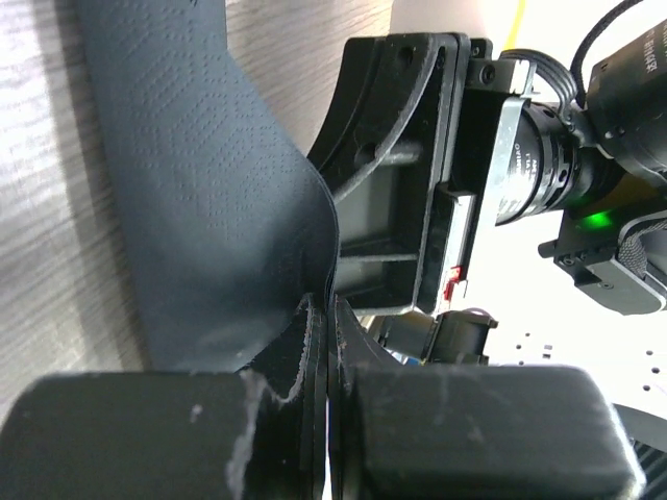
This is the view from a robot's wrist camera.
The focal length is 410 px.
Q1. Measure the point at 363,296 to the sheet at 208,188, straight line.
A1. Straight line: 7.7 centimeters.

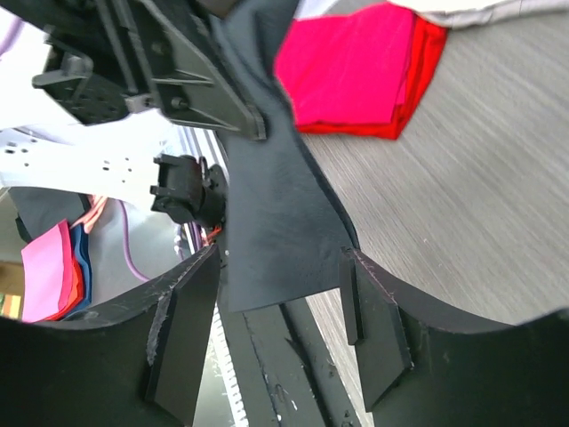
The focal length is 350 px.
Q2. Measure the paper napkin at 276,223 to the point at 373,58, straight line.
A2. Straight line: 43.9 centimeters.

